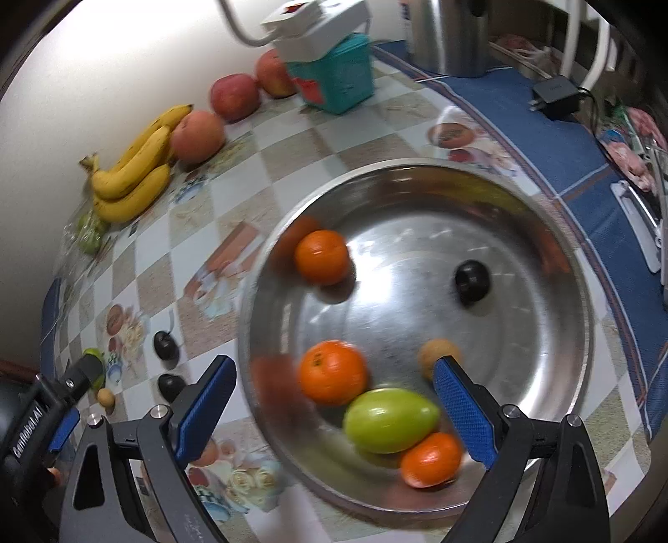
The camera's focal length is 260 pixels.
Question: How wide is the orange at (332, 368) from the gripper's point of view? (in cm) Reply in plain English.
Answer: The width of the orange at (332, 368) is 3.8cm.

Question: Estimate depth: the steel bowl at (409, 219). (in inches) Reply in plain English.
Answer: The steel bowl at (409, 219) appears at a camera distance of 7.1in.

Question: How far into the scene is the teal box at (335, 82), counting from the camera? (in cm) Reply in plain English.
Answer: In camera coordinates, the teal box at (335, 82) has a depth of 19.6cm.

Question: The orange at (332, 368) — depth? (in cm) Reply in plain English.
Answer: The orange at (332, 368) has a depth from the camera of 13.2cm.

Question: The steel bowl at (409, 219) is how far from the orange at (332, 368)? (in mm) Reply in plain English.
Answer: A string stretched from the orange at (332, 368) to the steel bowl at (409, 219) would measure 119mm.

